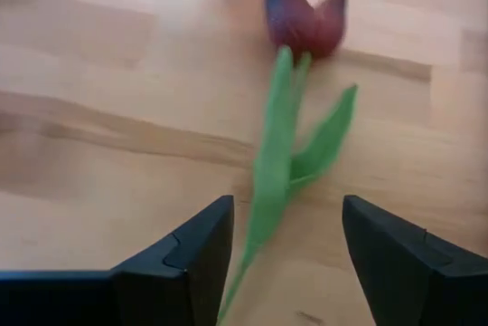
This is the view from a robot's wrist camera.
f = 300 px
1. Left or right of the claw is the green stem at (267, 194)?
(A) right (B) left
B
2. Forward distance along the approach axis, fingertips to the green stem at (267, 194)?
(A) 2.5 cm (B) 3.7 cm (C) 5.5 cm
B
